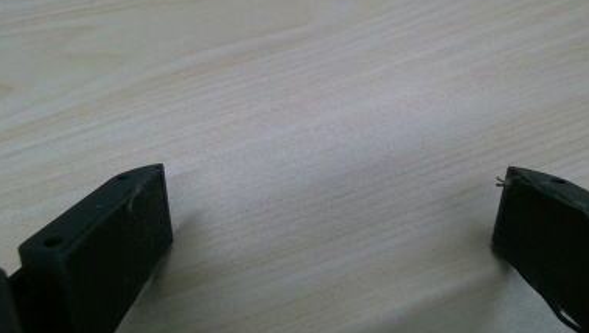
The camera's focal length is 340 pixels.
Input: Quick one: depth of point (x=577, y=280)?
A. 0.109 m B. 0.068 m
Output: B. 0.068 m
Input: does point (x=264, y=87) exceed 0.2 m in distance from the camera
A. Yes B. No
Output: B. No
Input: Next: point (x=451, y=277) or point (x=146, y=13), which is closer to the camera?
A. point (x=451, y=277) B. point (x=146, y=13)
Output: A. point (x=451, y=277)
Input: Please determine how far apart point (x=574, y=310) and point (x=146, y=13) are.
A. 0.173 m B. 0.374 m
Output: A. 0.173 m
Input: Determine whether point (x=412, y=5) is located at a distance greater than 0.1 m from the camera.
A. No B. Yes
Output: B. Yes
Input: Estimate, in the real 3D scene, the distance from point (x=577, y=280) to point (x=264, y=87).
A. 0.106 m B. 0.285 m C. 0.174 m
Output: A. 0.106 m
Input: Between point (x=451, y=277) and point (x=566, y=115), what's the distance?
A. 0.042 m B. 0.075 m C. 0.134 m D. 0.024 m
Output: B. 0.075 m
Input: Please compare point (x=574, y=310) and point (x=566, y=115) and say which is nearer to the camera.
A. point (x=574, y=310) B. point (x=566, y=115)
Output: A. point (x=574, y=310)
